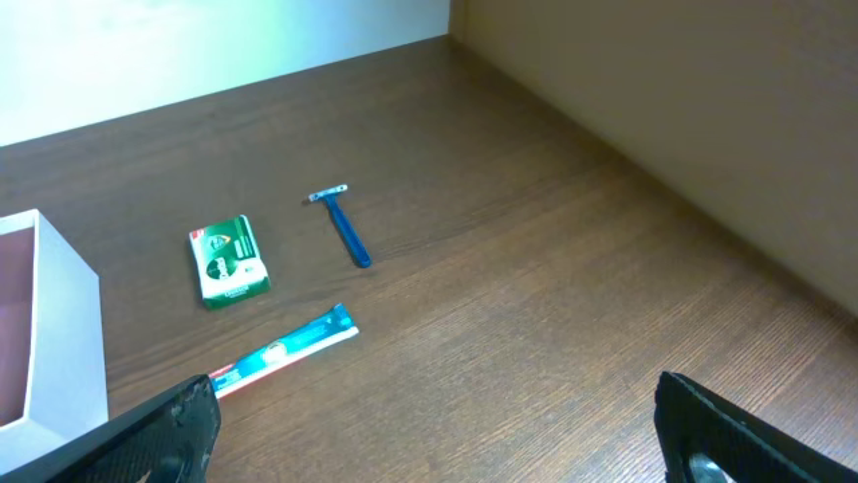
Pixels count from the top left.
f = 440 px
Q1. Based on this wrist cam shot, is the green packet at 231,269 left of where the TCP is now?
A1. Yes.

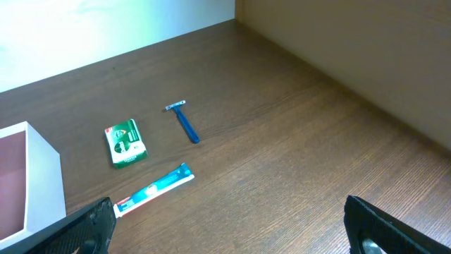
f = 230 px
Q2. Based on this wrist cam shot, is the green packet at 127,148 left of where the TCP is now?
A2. Yes.

